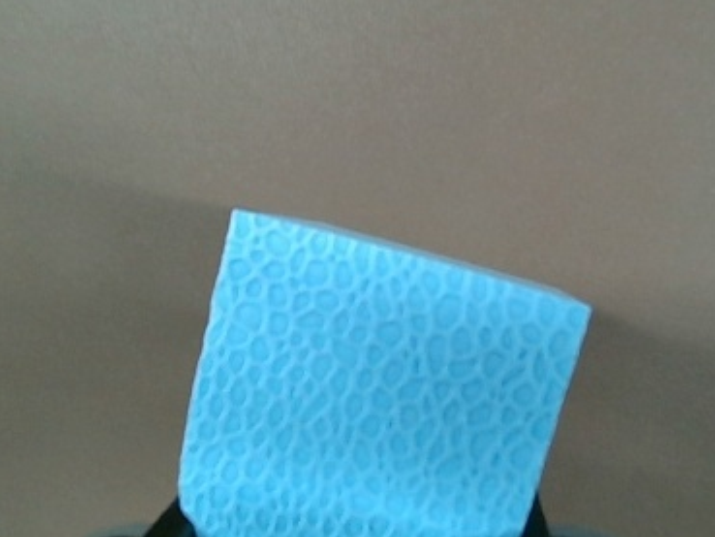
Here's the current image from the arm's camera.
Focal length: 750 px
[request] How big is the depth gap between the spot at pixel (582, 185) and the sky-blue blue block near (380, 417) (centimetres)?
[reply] 7.9 cm.
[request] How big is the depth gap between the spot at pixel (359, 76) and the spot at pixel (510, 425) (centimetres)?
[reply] 8.3 cm.
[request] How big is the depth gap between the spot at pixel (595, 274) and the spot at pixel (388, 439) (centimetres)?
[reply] 8.2 cm.
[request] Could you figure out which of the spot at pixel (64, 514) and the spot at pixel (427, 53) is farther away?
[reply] The spot at pixel (64, 514).
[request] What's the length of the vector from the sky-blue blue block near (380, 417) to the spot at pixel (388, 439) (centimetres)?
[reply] 0.4 cm.
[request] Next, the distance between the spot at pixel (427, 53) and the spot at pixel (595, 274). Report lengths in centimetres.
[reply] 7.5 cm.
